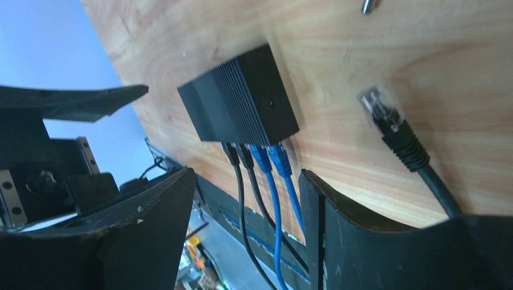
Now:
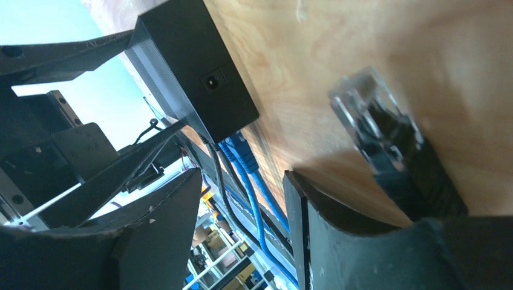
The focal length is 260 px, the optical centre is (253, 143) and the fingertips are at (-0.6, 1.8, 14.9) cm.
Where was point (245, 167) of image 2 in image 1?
[282, 172]
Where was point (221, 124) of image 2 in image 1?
[274, 132]
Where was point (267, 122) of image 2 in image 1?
[305, 134]
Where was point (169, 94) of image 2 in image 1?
[218, 117]
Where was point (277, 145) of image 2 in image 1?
[310, 153]
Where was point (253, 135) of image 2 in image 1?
[288, 149]
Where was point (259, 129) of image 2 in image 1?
[295, 143]
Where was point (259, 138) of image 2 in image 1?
[293, 150]
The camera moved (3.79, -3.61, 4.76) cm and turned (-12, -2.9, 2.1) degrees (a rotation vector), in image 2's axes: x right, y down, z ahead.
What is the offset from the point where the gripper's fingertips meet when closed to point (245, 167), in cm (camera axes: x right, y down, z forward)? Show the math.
Same point in image 1: (282, 172)
Lens distortion: small
With the camera's turn undone = (282, 172) rotated by (12, 2.9, -2.1) degrees = (295, 116)
Disparity in y = 116 - 167 = -51 px
Pixels from centre = 116 - 143 = -27 px
Depth = (focal length * move down - pixels from centre * move ahead) / disparity = (260 * (-3.61) - (-27) * 4.76) / (-51) = (-938.6 - (-128.52)) / (-51) = -810.08 / (-51) = 15.9 cm
Right of the camera = (x - centre x) * depth / focal length = (245 - 253) * 15.9 / 260 = -0.5 cm
Down from the camera = (y - centre y) * depth / focal length = (167 - 143) * 15.9 / 260 = 1.5 cm
Offset = (right, down, depth) - fingertips = (-0.5, 1.5, 15.9) - (-0.6, 1.8, 14.9) = (0.1, -0.3, 1.0) cm
Between the fingers? maybe
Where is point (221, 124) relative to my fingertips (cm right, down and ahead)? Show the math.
Same point in image 1: (274, 132)
Lens distortion: small
With the camera's turn undone = (274, 132) rotated by (12, 2.9, -2.1) degrees = (287, 75)
Disparity in x = 287 - 221 = 66 px
Pixels from centre = 287 - 253 = 34 px
Depth = (focal length * move right - pixels from centre * move ahead) / disparity = (260 * 3.79 - 34 * 4.76) / 66 = (985.4 - 161.84) / 66 = 823.56 / 66 = 12.5 cm
Right of the camera = (x - centre x) * depth / focal length = (221 - 253) * 12.5 / 260 = -1.5 cm
Down from the camera = (y - centre y) * depth / focal length = (124 - 143) * 12.5 / 260 = -0.9 cm
Offset = (right, down, depth) - fingertips = (-1.5, -0.9, 12.5) - (-0.6, 1.8, 14.9) = (-0.9, -2.7, -2.4) cm
Between the fingers? no
